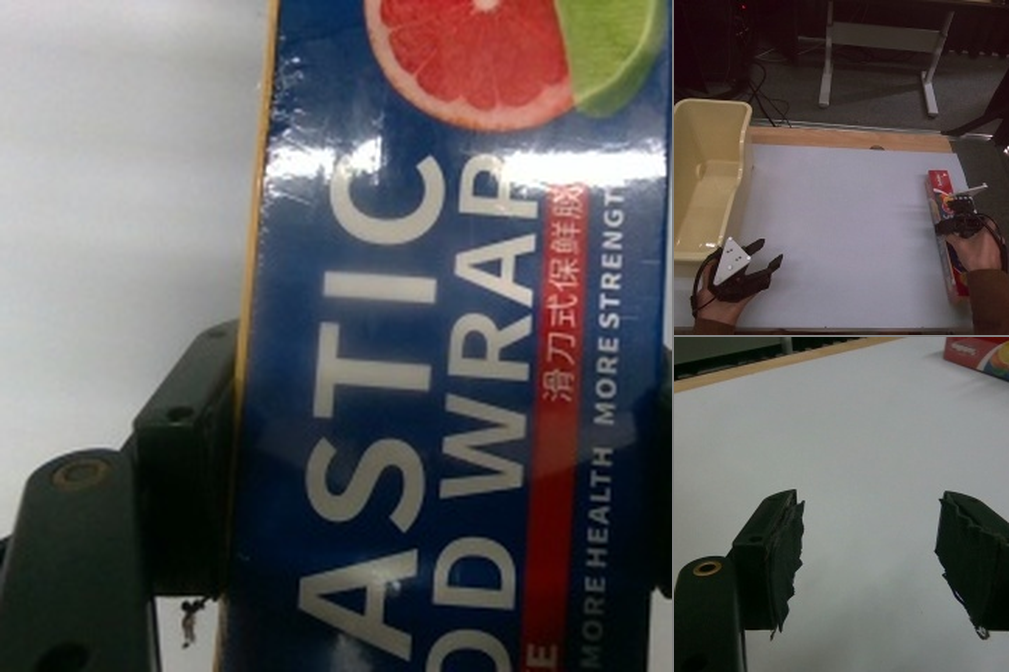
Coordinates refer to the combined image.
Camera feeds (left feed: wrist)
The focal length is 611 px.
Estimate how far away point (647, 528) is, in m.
0.07
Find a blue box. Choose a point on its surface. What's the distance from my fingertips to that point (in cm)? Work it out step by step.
Where the fingertips would meet: pixel (406, 371), depth: about 11.2 cm
Blue box: pixel (451, 320), depth: about 7.8 cm
Ahead = object depth - fingertip depth = 7.8 - 11.2 = -3.4 cm
Right of the fingertips: about 0.3 cm
Down from the fingertips: about -0.8 cm
Distance = sqrt(ahead^2 + right^2 + down^2) = sqrt((-3.4)^2 + 0.3^2 + (-0.8)^2) = 3.5 cm
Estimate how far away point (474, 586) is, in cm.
7.6
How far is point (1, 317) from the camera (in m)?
0.13
